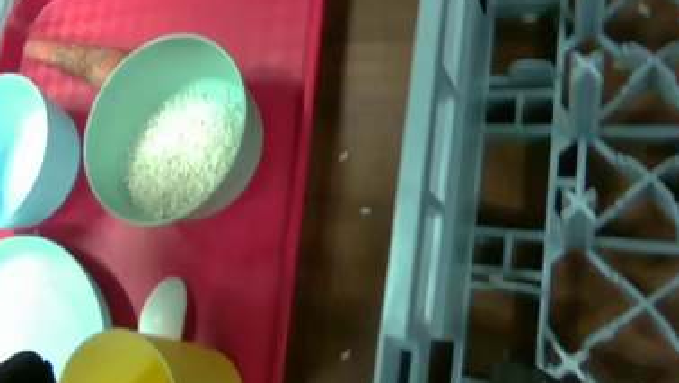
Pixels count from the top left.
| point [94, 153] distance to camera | 14.0 inches |
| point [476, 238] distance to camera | 11.6 inches |
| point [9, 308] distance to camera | 16.1 inches |
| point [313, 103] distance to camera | 13.5 inches |
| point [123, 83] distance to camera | 14.3 inches |
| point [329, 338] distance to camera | 12.8 inches |
